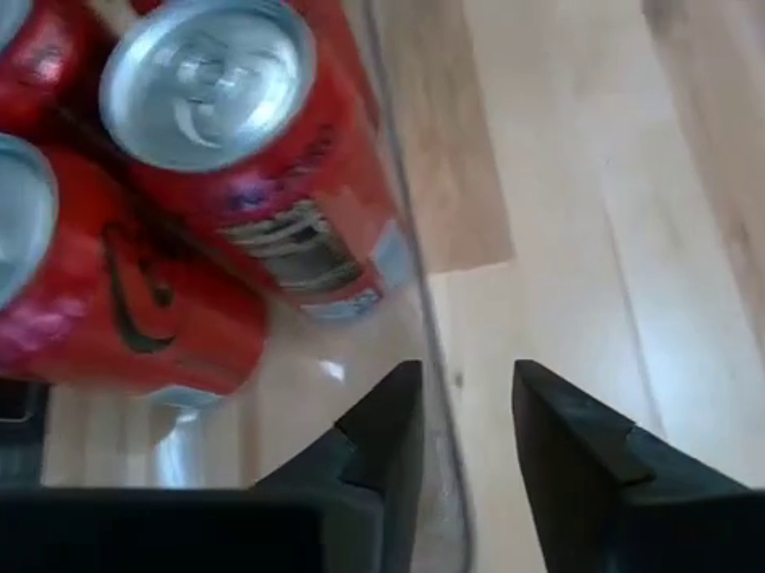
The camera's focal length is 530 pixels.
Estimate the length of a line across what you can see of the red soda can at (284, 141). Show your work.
Actual size: about 5.9 cm
Edges: (180, 221), (354, 90)
Size in the image = sqrt((354 - 180)^2 + (221 - 90)^2) = 218 px
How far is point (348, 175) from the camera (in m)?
0.151
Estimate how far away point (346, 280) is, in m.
0.190
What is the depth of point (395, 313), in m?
0.237
